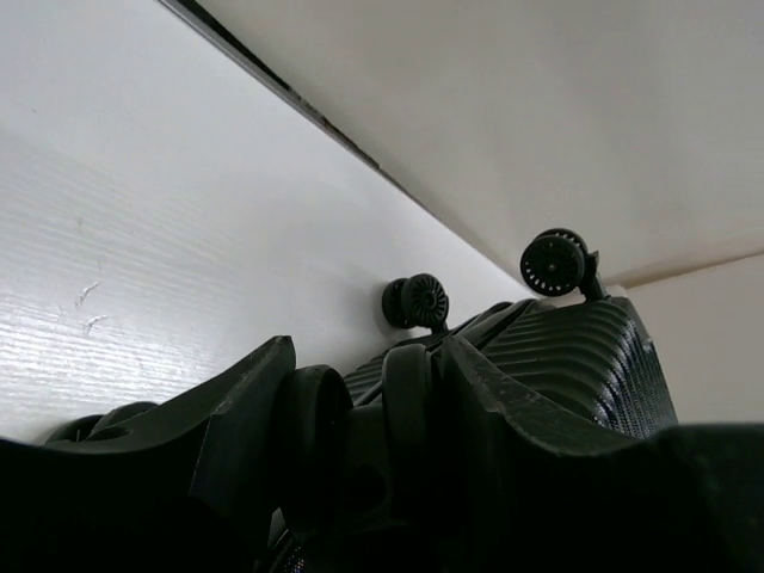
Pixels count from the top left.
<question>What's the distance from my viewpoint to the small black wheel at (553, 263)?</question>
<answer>From the lens, the small black wheel at (553, 263) is about 34.5 cm away.</answer>
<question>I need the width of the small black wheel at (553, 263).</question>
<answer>A gripper closing on the small black wheel at (553, 263) needs an opening of about 4.7 cm.</answer>
